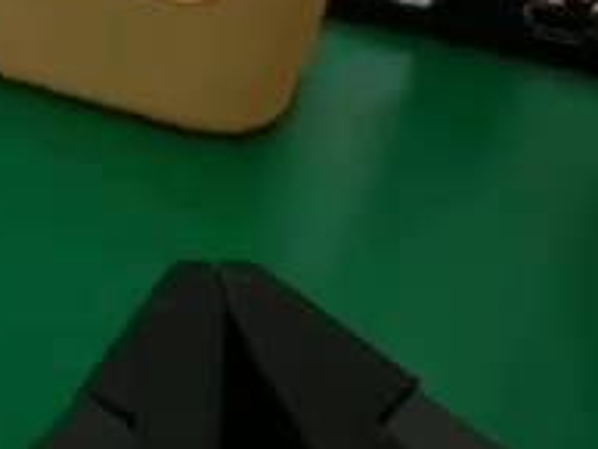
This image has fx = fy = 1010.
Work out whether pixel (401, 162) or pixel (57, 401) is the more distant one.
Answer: It's pixel (401, 162).
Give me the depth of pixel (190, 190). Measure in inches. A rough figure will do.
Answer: Roughly 18 inches.
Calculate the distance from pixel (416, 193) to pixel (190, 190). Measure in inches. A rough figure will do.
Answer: Estimated: 5 inches.
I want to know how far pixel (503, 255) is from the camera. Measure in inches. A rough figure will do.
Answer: Roughly 19 inches.
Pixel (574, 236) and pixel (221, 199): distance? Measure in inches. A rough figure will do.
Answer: About 7 inches, straight-line.
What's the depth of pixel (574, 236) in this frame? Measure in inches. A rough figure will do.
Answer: Its depth is about 20 inches.
